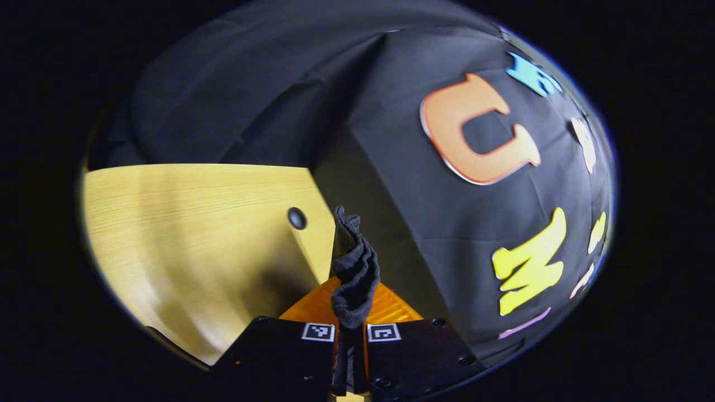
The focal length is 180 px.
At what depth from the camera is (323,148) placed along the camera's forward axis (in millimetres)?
448

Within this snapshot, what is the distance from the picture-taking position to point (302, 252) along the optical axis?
32.5 centimetres

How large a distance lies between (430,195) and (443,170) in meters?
0.067

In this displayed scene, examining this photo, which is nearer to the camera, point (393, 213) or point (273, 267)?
point (273, 267)

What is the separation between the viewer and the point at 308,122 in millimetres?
440

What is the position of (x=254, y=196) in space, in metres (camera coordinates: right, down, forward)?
(-0.182, -0.015, 0.284)

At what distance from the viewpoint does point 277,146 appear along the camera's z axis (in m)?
0.471

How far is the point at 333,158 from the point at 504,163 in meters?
0.406

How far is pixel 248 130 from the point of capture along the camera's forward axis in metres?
0.387

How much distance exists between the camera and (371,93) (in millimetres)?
345

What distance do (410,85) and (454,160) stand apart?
0.715 feet

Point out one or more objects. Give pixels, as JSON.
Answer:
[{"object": "bunched cuffs", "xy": [352, 262]}]

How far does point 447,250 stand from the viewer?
364mm

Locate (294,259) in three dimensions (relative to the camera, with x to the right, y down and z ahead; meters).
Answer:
(-0.113, 0.115, 0.297)

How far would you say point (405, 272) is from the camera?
1.363ft

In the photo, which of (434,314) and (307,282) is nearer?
(307,282)

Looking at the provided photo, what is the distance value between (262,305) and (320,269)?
6.44 inches
